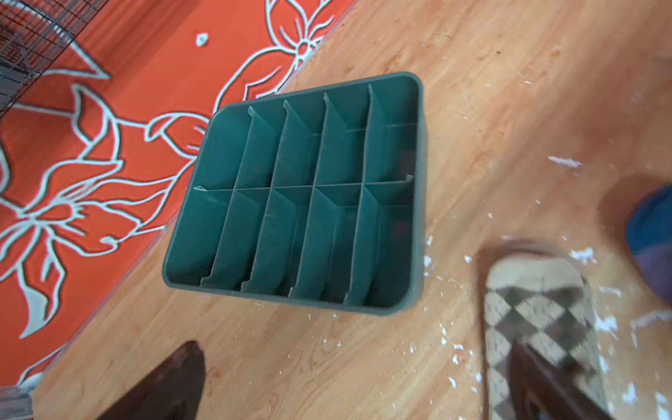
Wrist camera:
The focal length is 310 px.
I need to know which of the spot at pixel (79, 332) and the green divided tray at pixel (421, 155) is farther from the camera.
The spot at pixel (79, 332)
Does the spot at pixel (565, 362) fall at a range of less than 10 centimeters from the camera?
No
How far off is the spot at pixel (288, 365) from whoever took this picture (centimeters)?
37.2 centimeters
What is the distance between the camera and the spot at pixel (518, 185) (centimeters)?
31.8 centimeters
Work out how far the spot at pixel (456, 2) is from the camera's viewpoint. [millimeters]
425 millimeters
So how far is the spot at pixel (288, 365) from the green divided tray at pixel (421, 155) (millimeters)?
268 millimeters
